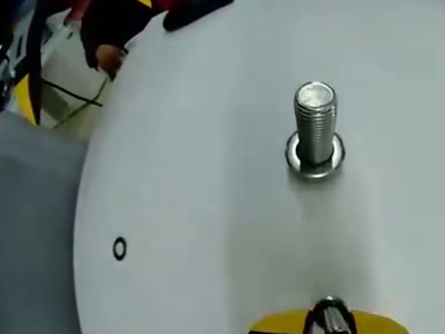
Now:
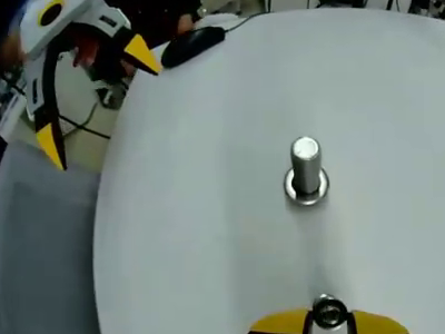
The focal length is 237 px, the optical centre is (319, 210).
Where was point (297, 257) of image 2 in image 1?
[299, 243]
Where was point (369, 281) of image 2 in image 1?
[386, 277]
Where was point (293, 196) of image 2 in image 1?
[297, 167]
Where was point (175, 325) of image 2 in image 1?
[155, 314]
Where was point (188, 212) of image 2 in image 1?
[175, 182]
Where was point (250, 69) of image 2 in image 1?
[260, 29]
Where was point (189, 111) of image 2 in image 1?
[188, 72]
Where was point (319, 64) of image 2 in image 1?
[338, 26]
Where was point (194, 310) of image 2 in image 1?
[175, 298]
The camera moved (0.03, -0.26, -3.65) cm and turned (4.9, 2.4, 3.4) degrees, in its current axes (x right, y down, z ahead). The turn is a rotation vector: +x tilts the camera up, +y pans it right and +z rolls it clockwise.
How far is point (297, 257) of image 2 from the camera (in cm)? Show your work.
In image 1: (299, 243)
Lens distortion: small
With the camera's turn undone = (299, 243) rotated by (-4.9, -2.4, -3.4) degrees = (291, 266)
Parallax in y = 266 - 257 = 9 px, too small to triangulate
Depth: about 18.2 cm
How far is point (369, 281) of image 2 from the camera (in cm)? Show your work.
In image 1: (386, 277)
Lens distortion: too large to triangulate
Depth: about 17.8 cm
